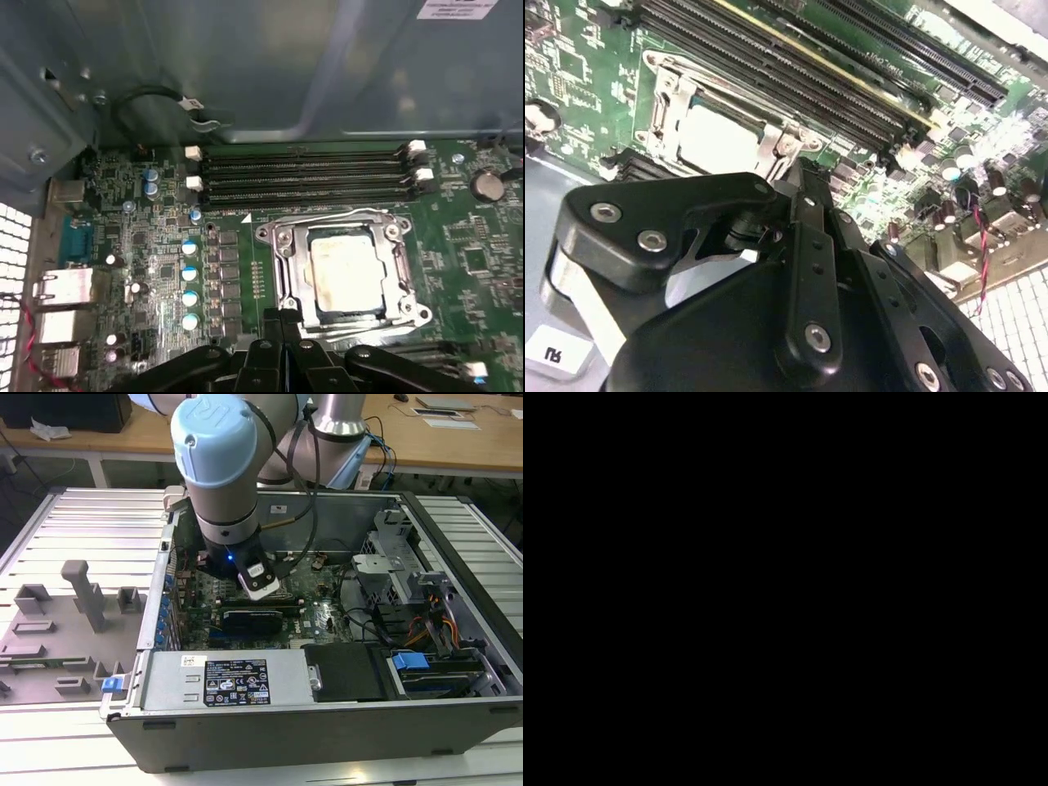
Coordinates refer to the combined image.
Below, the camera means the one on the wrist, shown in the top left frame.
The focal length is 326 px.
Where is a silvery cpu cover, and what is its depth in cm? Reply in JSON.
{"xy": [299, 265], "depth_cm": 19.2}
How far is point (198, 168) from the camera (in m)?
0.19
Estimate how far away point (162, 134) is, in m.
0.20
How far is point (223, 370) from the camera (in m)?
0.10
